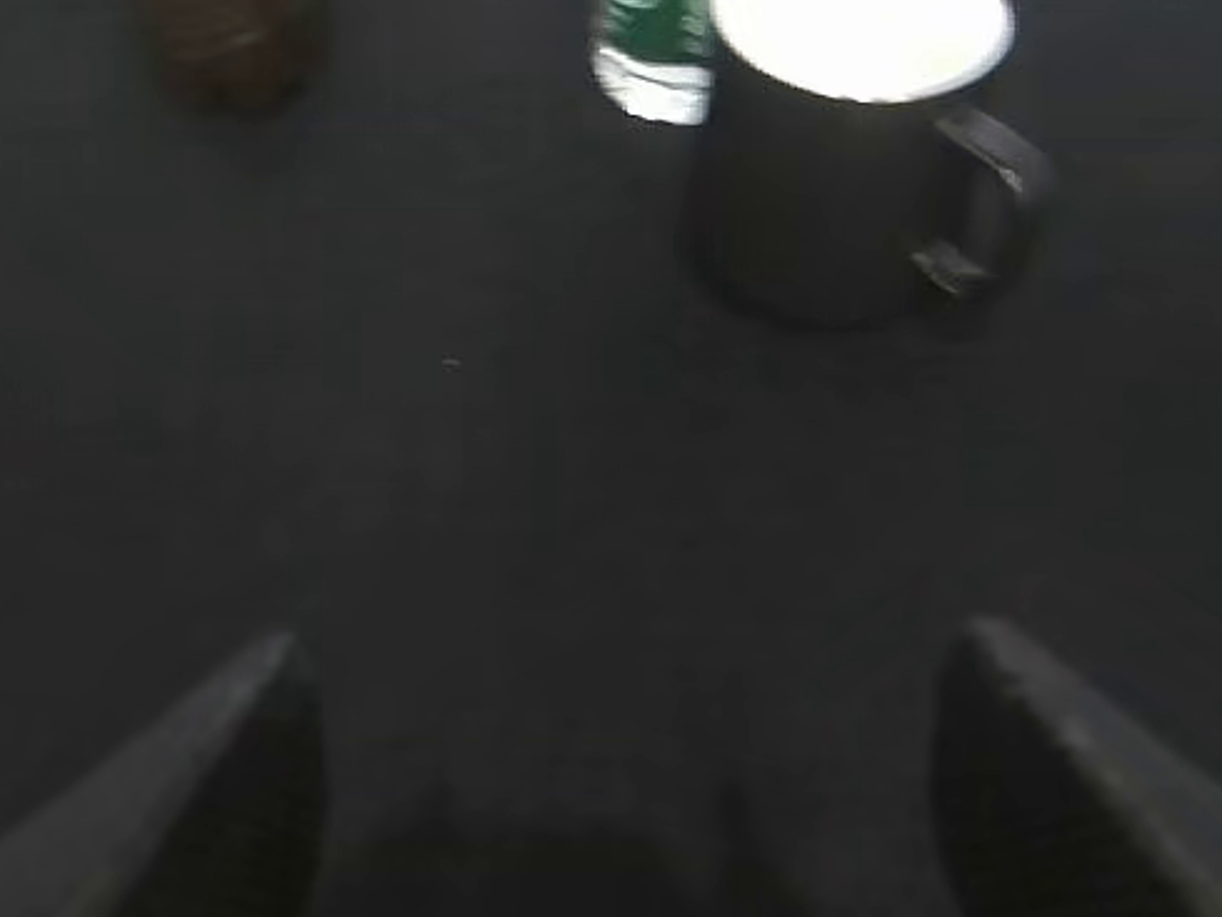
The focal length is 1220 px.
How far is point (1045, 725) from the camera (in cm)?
9.4
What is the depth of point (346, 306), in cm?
32.0
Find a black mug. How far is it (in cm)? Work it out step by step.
Location: (843, 123)
Opposite edges: (700, 127), (1010, 127)
Size in pixels = 1010 − 700 = 310 px
Real size ≈ 7.0 cm
Depth = focal length × real size / size in pixels = 1220 × 7.0 / 310 = 27.5 cm
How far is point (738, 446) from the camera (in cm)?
29.0
